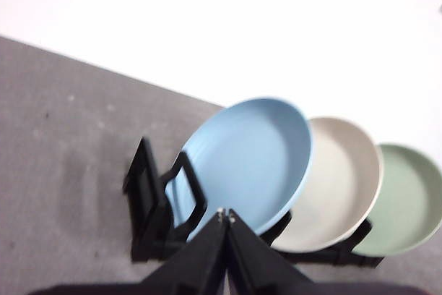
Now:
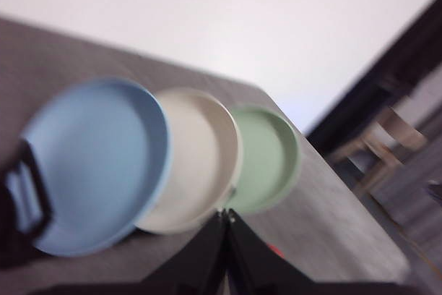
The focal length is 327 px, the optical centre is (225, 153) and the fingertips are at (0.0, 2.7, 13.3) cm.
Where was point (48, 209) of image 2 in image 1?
[202, 202]
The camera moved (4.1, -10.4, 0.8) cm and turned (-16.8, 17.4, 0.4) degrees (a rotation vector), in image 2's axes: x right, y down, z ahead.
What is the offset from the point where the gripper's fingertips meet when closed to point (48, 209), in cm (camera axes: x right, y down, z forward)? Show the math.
Match in image 1: (202, 202)
Lens distortion: small
With the camera's turn undone = (202, 202) rotated by (16.8, -17.4, -0.4) degrees = (96, 105)
Parallax in y = 105 − 209 = -104 px
Pixels from centre = 105 − 153 = -48 px
Depth = (focal length × move down − pixels from centre × move ahead) ÷ parallax = (327 × (-10.4) − (-48) × 0.8) ÷ (-104) = (-3400.8 − (-38.4)) ÷ (-104) = -3362.4 ÷ (-104) = 32.3 cm
Right of the camera ≈ -17.4 cm
Down from the camera ≈ 5.4 cm
Offset = (right, down, depth) − fingertips = (-17.4, 5.4, 32.3) − (0.0, 2.7, 13.3) = (-17.4, 2.7, 19.0) cm
Between the fingers? no
